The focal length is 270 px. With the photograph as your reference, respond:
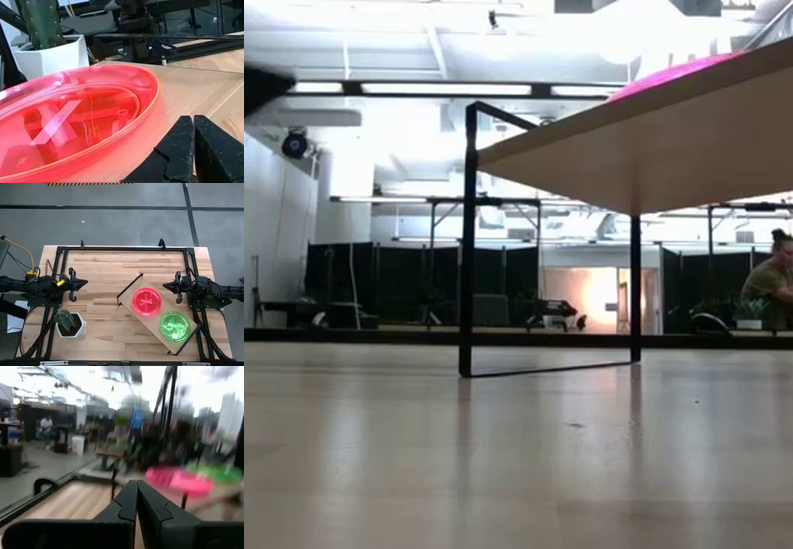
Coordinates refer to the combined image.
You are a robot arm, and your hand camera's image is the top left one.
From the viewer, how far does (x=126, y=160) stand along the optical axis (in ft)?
0.502

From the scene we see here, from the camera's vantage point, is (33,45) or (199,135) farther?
(33,45)

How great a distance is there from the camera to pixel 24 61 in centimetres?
58.0

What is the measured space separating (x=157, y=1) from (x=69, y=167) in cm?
97.7

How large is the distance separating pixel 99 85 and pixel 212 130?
172mm

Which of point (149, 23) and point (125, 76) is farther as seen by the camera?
point (149, 23)

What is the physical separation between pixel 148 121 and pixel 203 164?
103 millimetres

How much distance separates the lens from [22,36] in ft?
2.430

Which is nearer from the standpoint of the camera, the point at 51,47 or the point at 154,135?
the point at 154,135

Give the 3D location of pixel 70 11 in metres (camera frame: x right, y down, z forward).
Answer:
(-0.625, -0.998, 3.452)

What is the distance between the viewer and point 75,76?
0.262m

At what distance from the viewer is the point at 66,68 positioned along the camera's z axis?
1.865 feet

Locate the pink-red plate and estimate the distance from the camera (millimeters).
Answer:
(46, 130), 221 millimeters

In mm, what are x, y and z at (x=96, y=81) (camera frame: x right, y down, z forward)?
(-22, -10, 254)

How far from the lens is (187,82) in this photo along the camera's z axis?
231 mm

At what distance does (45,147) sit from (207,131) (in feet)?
0.486

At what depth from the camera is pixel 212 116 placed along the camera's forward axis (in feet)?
0.578

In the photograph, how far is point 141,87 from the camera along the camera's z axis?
0.740 feet
